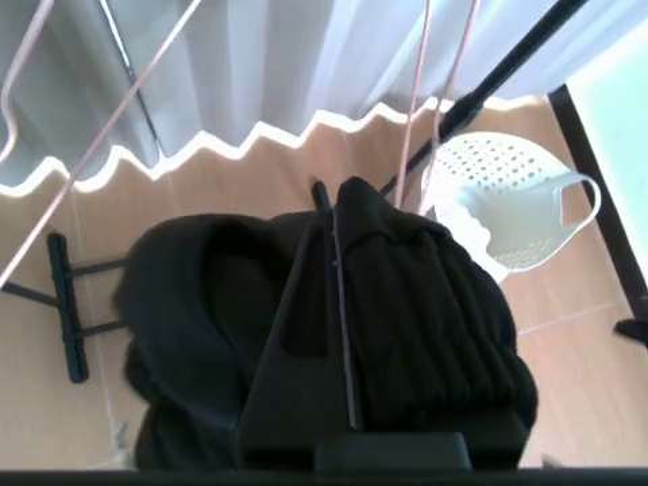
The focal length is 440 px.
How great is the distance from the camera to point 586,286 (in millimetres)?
1497

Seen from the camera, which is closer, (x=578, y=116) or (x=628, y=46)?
(x=628, y=46)

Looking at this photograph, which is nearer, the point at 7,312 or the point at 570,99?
the point at 7,312

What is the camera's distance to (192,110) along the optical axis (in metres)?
1.152

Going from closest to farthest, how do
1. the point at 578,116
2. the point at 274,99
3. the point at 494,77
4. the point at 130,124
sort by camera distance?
the point at 494,77 → the point at 130,124 → the point at 274,99 → the point at 578,116

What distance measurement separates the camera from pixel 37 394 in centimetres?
111.2

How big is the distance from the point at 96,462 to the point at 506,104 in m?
1.703

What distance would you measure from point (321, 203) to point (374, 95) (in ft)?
1.152

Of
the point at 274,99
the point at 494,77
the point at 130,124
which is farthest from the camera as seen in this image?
the point at 274,99

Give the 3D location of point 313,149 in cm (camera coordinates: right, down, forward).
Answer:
(-3.4, -30.3, 142.8)

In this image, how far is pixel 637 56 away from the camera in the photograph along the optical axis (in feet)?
4.314

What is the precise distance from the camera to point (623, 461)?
138.7cm

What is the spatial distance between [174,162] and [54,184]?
1.100ft

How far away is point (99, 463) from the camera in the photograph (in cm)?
110.2

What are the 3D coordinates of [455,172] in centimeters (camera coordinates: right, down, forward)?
(40.8, -22.2, 138.7)

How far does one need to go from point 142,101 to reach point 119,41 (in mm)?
214

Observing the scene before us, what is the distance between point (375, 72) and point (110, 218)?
33.24 inches

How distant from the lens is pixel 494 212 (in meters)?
1.398

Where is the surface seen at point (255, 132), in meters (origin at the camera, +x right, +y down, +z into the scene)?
(-0.212, -0.342, 1.375)

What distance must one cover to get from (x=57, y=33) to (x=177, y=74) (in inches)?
9.84

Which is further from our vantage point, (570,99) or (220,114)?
(570,99)

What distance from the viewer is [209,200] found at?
1.323m

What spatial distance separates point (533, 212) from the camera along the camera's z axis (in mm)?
1280
